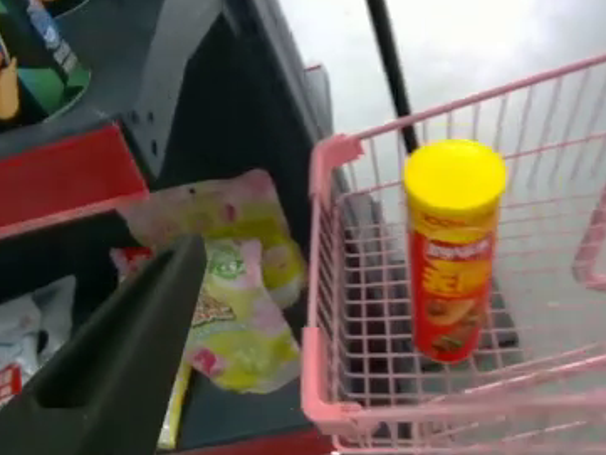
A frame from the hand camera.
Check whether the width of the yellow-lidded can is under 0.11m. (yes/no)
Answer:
Yes
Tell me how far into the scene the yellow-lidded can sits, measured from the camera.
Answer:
Approx. 0.366m
